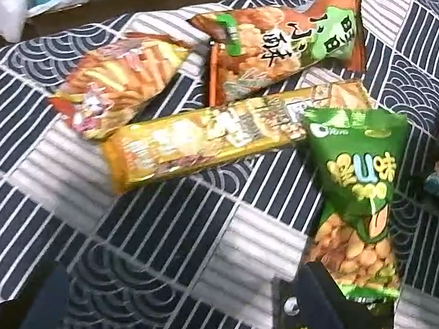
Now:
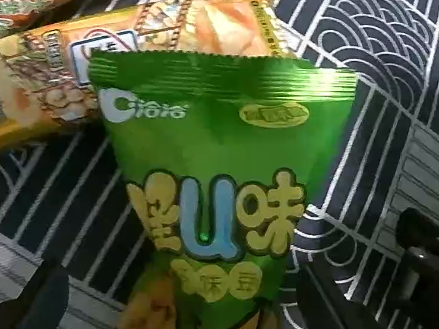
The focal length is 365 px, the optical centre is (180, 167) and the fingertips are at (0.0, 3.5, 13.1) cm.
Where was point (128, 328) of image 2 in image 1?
[322, 238]
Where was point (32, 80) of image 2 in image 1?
[271, 120]
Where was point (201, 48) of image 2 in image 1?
[341, 107]
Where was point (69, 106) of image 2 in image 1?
[292, 132]
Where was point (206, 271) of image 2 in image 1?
[367, 187]
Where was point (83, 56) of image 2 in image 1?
[292, 110]
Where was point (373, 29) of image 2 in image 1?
[411, 92]
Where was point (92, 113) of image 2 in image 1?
[303, 135]
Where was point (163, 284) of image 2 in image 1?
[334, 215]
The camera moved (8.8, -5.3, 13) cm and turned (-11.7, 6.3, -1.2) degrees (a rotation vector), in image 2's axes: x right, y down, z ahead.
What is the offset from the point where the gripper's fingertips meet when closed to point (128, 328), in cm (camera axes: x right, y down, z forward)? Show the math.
Same point in image 1: (322, 238)
Lens distortion: large, but it mostly cancels out here
Corrected for the turn = (322, 238) rotated by (11.7, -6.3, 1.2) degrees = (275, 164)
Parallax in y = 164 − 328 = -164 px
Pixels from centre = 164 − 167 = -3 px
Depth = (focal length × move down − pixels from centre × move ahead) ÷ parallax = (365 × (-5.3) − (-3) × 13) ÷ (-164) = (-1934.5 − (-39)) ÷ (-164) = -1895.5 ÷ (-164) = 11.6 cm
Right of the camera ≈ -1.8 cm
Down from the camera ≈ 5.5 cm
Offset = (right, down, depth) − fingertips = (-1.8, 5.5, 11.6) − (0.0, 3.5, 13.1) = (-1.8, 2.0, -1.5) cm
Between the fingers? maybe
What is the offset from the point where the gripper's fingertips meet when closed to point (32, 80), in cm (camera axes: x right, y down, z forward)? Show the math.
Same point in image 1: (271, 120)
Lens distortion: too large to triangulate
Depth ≈ 11.1 cm
Right of the camera ≈ -4.9 cm
Down from the camera ≈ -2.9 cm
Offset = (right, down, depth) − fingertips = (-4.9, -2.9, 11.1) − (0.0, 3.5, 13.1) = (-4.9, -6.4, -2.0) cm
Between the fingers? no
